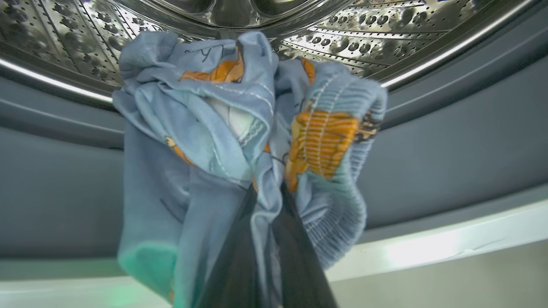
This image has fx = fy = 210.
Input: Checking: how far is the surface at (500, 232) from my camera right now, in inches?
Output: Approx. 5.1 inches
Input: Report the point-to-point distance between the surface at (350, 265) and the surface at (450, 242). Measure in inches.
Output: Approx. 2.8 inches
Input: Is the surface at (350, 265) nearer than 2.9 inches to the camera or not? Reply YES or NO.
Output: NO
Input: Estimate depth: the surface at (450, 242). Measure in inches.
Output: Approx. 5.5 inches
